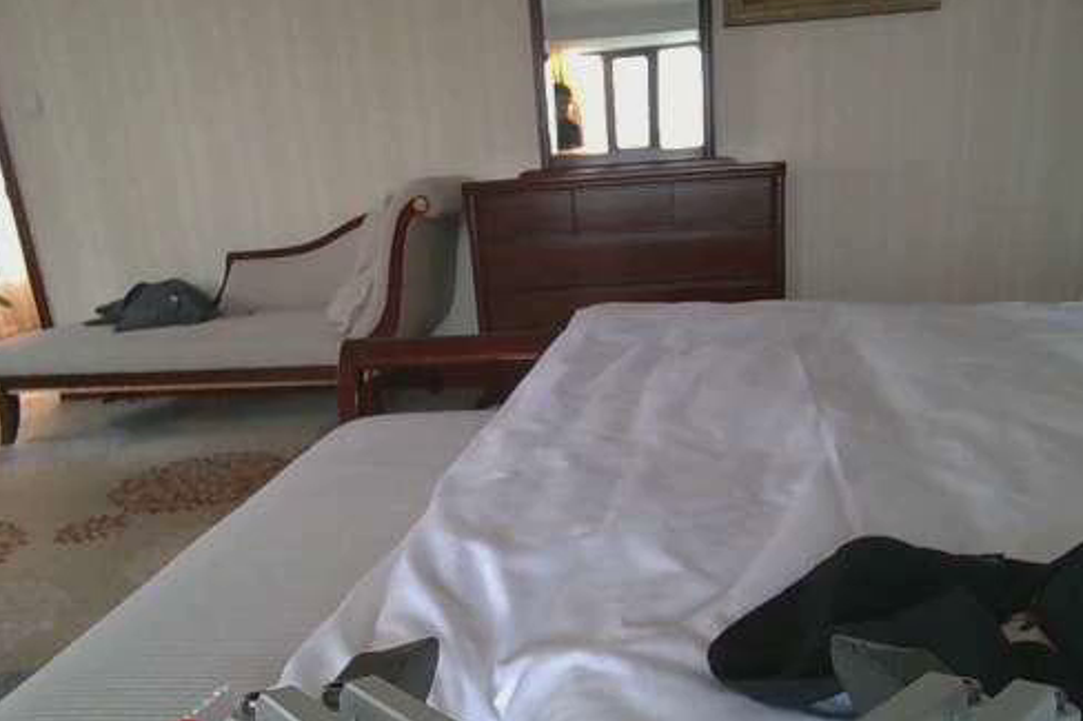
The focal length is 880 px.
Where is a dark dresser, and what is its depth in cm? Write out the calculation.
Location: (666, 231)
Endpoints: (473, 259), (782, 221)
Size in the image = sqrt((782 - 473)^2 + (259 - 221)^2) = 311 px
Actual size: about 112.1 cm
Distance from the camera = focal length * actual size / size in the image = 880 * 112.1 / 311 = 317.2 cm
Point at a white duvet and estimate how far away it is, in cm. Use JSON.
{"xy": [686, 453], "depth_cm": 92.4}
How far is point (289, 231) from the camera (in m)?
3.72
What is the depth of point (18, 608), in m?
2.06
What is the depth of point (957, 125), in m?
3.33
